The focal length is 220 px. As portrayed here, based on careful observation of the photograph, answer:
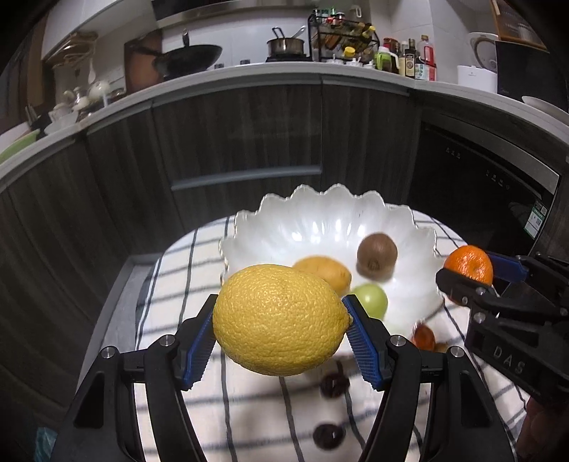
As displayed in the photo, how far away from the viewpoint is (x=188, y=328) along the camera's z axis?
0.078 m

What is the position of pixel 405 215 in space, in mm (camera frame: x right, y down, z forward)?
(191, -40, 298)

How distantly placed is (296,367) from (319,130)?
77.0cm

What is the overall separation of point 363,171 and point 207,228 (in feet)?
2.178

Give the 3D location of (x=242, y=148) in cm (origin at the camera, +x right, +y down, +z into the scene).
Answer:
(-14.0, -32.9, 71.6)

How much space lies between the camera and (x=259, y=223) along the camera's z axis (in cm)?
32.4

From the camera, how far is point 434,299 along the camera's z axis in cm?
18.6

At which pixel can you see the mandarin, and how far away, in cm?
(468, 265), 11.5 cm

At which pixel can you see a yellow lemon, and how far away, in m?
[279,320], 0.076 m

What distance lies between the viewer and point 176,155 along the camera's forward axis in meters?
0.693

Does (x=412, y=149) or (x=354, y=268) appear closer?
(x=354, y=268)

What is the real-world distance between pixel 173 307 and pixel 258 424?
18.8 cm

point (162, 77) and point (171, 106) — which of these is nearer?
point (171, 106)

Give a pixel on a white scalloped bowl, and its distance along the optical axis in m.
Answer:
[320, 217], 0.364 m

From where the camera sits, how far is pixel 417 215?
1.341 ft

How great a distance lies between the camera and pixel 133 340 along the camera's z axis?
67.7 centimetres

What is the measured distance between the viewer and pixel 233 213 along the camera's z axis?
0.875m

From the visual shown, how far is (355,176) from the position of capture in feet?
2.663

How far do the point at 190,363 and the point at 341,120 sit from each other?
80.4cm

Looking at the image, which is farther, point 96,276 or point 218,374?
point 96,276
